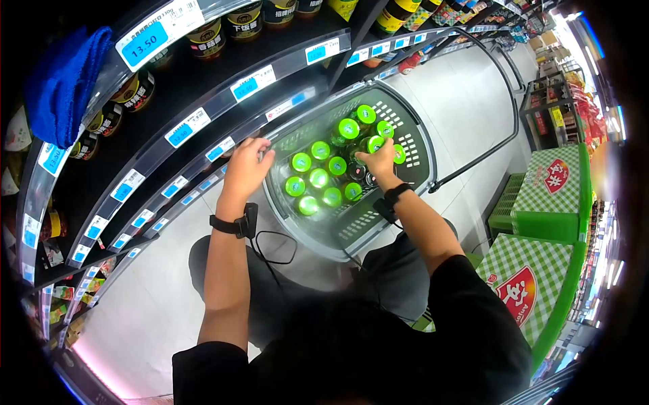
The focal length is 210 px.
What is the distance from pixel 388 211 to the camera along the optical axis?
479 mm

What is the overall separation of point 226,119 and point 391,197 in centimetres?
39.5

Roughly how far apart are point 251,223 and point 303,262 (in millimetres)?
510

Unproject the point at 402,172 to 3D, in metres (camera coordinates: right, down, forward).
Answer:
(0.301, -0.069, 0.701)

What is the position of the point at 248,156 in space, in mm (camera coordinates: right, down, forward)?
(-126, -63, 354)

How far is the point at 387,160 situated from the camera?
1.635 ft

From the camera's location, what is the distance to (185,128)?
276 mm

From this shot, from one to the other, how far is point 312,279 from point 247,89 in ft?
2.56

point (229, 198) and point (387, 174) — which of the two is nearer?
point (229, 198)

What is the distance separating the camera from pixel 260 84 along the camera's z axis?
0.32 meters

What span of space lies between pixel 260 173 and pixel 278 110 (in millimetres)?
235

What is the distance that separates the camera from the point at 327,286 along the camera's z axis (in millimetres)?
859

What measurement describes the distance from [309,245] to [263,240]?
451 mm

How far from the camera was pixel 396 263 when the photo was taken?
565mm

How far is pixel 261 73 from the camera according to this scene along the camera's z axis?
0.30 metres

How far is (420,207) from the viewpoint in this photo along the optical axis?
14.70 inches

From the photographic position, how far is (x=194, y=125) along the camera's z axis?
285 mm

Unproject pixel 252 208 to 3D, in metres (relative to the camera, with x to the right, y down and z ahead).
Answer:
(-0.131, 0.032, 0.394)

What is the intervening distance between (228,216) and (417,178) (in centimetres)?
56.3
